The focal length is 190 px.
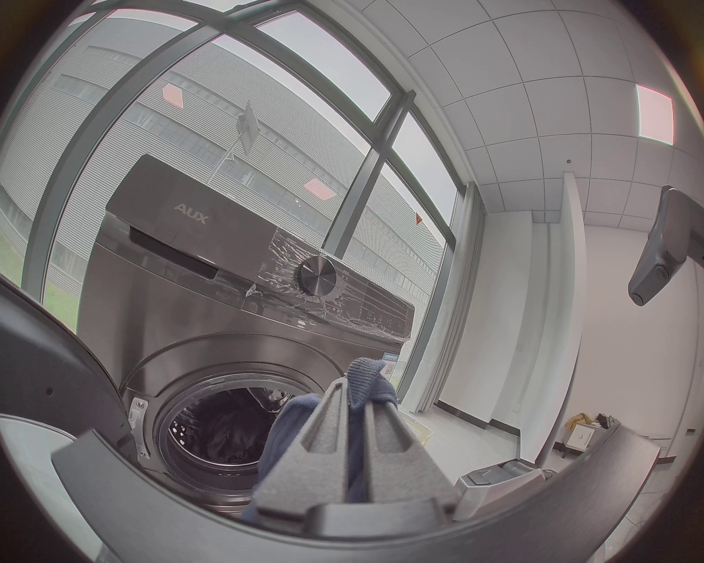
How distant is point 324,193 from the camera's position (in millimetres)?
1146

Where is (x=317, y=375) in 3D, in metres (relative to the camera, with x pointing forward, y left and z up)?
(0.314, 0.061, -0.169)

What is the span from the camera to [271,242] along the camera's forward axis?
0.24 m

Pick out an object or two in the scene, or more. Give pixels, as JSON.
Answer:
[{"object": "cloth", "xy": [364, 378]}]

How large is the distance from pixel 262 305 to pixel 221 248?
0.291 feet

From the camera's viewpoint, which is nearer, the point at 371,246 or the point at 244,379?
the point at 244,379

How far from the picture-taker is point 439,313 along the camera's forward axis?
6.193ft

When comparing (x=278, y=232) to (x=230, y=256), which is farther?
(x=278, y=232)

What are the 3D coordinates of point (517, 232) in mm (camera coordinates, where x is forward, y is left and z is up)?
(2115, -2330, 681)

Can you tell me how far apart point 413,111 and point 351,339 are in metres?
2.24

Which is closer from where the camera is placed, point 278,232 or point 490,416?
point 278,232

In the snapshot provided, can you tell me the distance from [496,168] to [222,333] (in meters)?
2.84

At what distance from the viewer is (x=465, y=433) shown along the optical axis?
1.43 meters

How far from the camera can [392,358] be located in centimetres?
42.2

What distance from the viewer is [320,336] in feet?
0.98

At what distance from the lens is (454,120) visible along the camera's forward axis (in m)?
1.45

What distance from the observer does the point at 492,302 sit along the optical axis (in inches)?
83.26

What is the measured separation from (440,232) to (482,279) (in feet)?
3.21
